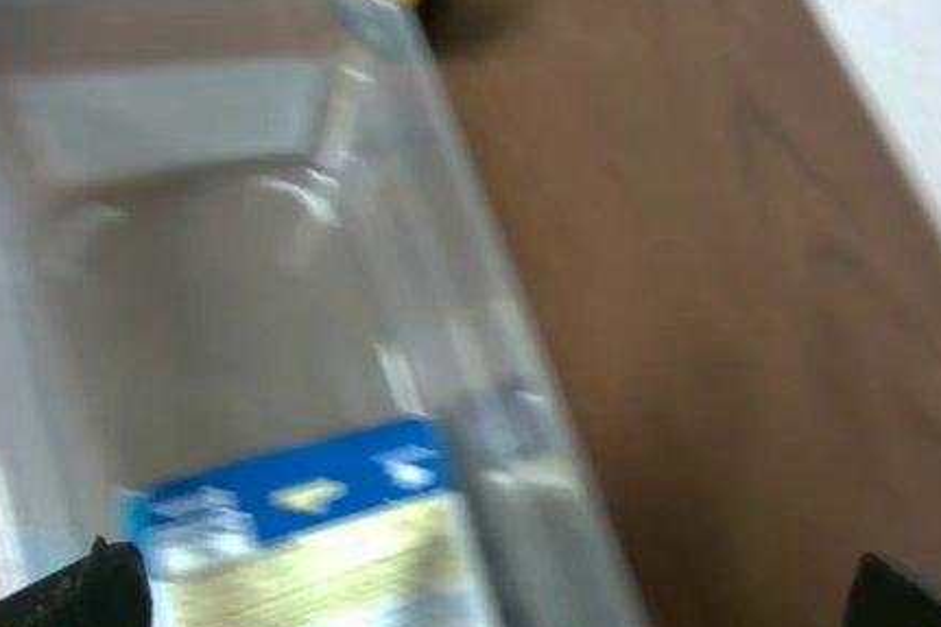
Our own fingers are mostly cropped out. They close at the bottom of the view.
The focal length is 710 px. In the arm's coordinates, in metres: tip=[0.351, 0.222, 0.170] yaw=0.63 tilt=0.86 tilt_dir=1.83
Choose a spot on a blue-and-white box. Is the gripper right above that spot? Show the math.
Blue-and-white box: pixel (295, 547)
Spot straight below the gripper: (318, 608)
Gap right in the picture ≈ -0.009 m
Gap up in the picture ≈ 0.018 m
Picture right, in the arm's axes = (cos(yaw), sin(yaw)) = (cos(0.63), sin(0.63)) = (0.808, 0.589)
Picture up, in the arm's axes = (-sin(yaw), cos(yaw)) = (-0.589, 0.808)
Move = gap right × picture right + gap up × picture up = -0.009 × (0.808, 0.589) + 0.018 × (-0.589, 0.808) = (-0.018, 0.009) m
New position = tip + move = (0.351, 0.222) + (-0.018, 0.009) = (0.333, 0.231) m
Distance to move = √((-0.018)² + 0.009²) = 0.02012 m
Lined up (within 0.02 m)? 0.02012 ≥ 0.02, so no
